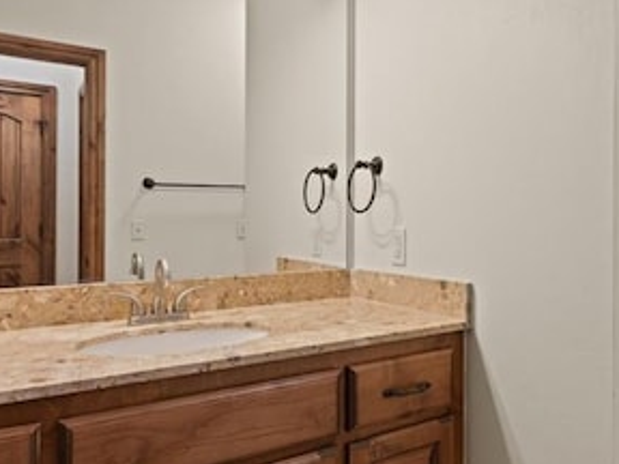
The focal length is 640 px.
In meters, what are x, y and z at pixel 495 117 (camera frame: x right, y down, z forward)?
(0.45, -0.28, 1.50)

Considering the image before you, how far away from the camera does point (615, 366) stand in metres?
1.19

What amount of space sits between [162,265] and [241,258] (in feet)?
0.77

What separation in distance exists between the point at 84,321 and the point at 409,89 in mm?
1062

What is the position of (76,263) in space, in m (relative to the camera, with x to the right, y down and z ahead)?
(-0.58, 0.09, 1.80)

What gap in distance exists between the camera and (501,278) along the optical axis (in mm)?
1477

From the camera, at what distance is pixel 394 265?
1866mm

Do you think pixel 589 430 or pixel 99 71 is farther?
pixel 99 71

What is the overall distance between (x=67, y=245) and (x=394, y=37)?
41.6 inches

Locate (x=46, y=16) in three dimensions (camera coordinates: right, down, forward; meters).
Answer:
(-0.63, -0.53, 1.82)

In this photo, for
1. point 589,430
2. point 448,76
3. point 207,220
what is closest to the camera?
point 589,430

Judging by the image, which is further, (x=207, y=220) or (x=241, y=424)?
(x=207, y=220)

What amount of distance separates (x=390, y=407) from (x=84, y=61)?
3.95 ft

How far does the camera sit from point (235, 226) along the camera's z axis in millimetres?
2000

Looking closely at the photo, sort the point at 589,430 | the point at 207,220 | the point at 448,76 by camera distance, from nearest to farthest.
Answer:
the point at 589,430, the point at 448,76, the point at 207,220

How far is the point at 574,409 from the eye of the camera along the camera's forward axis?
4.18ft

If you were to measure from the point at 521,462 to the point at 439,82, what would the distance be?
3.28ft

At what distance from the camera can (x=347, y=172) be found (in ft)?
6.79

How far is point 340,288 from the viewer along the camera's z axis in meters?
2.05

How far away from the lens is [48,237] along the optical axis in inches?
70.2

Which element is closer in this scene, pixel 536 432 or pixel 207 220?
pixel 536 432

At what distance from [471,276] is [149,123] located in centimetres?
101

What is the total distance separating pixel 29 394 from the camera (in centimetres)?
110
